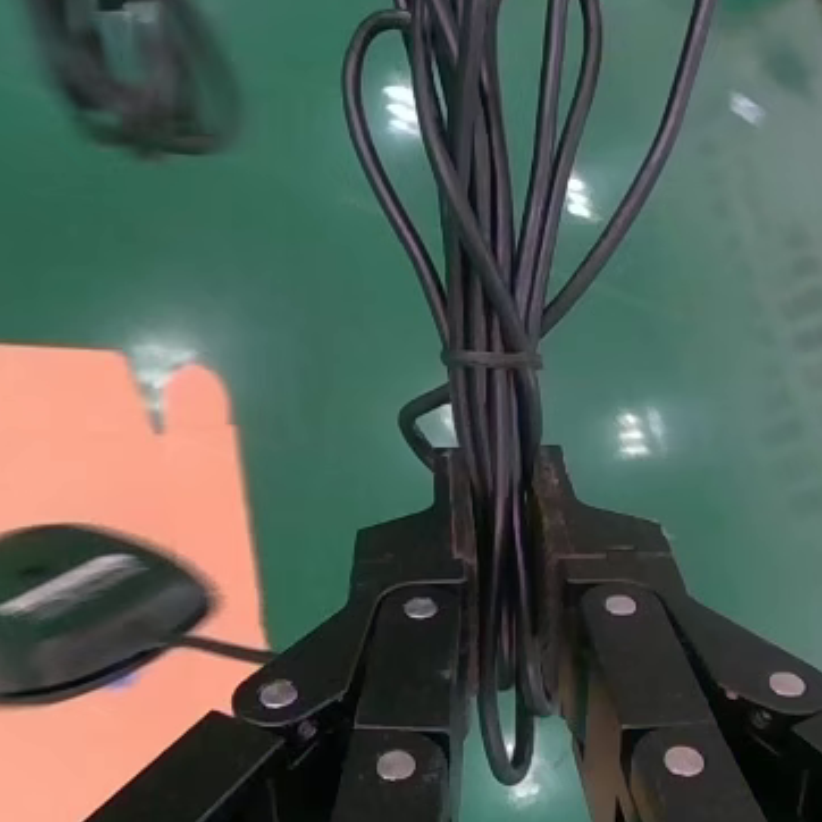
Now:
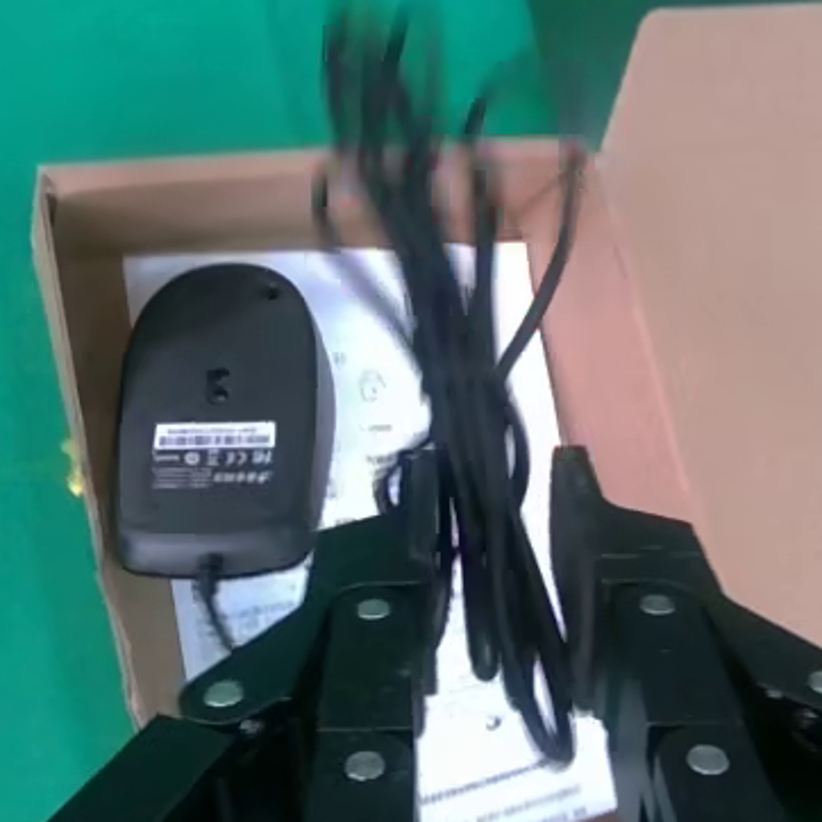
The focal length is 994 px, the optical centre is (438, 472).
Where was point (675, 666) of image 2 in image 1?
on the gripper
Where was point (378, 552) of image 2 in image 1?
on the gripper
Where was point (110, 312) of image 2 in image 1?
out of view
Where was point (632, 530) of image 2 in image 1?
on the gripper
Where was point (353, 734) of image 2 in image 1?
on the gripper
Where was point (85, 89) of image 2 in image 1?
out of view
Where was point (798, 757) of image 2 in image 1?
on the gripper
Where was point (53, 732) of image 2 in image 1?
out of view
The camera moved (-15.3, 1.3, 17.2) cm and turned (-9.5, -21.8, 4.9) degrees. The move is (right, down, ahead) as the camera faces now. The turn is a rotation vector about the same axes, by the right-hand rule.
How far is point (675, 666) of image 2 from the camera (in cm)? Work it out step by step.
In image 1: it moves with the camera, so can't triangulate
Depth ≈ 9.9 cm
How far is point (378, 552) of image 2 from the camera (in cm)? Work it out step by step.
In image 1: it moves with the camera, so can't triangulate
Depth ≈ 12.4 cm
